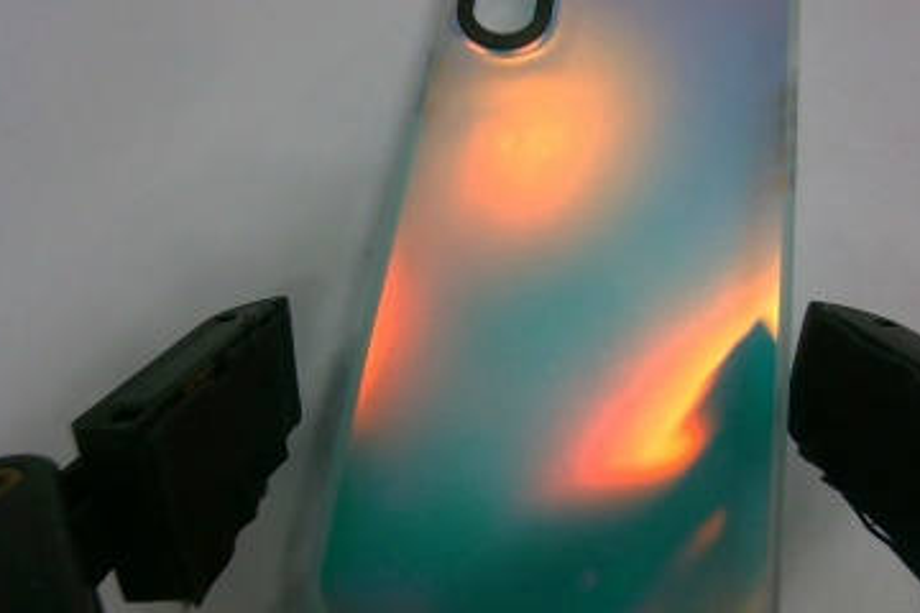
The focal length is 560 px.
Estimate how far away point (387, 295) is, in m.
0.109
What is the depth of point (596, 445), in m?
0.091
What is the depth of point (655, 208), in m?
0.113
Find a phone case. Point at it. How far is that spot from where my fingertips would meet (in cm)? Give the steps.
Where the fingertips would meet: at (538, 344), depth: about 11.4 cm
Phone case: at (555, 481), depth: about 9.0 cm
Ahead = object depth - fingertip depth = 9.0 - 11.4 = -2.4 cm
Right of the fingertips: about 0.1 cm
Down from the fingertips: about 2.1 cm
Distance = sqrt(ahead^2 + right^2 + down^2) = sqrt((-2.4)^2 + 0.1^2 + 2.1^2) = 3.2 cm
